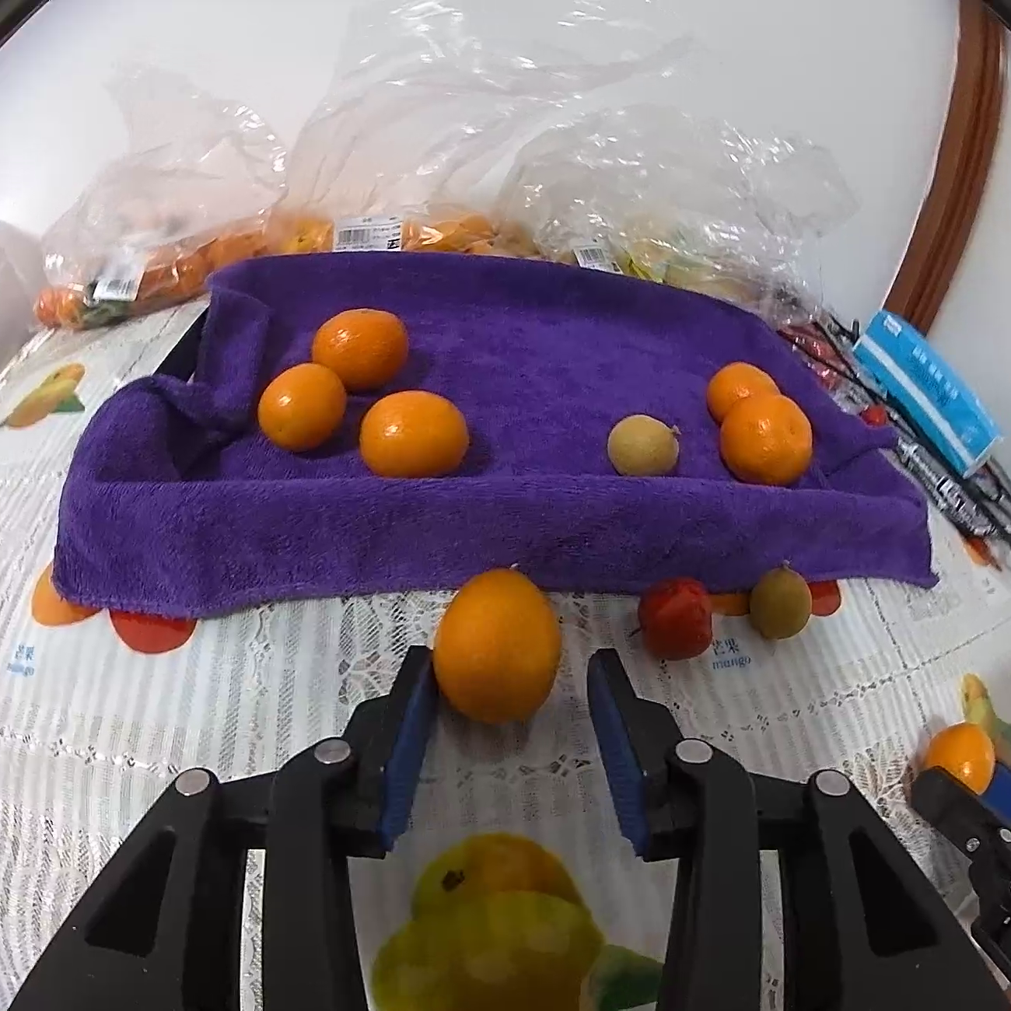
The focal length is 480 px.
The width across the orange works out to 0.030 m.
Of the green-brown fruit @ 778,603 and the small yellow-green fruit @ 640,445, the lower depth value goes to the green-brown fruit.
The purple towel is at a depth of 0.123 m.
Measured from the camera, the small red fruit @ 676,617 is 0.129 m away.
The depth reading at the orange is 0.104 m.
